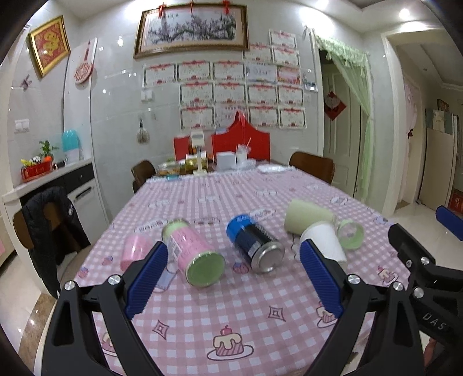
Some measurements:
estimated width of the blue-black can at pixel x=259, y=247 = 55 mm
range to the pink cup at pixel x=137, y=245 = 270 mm
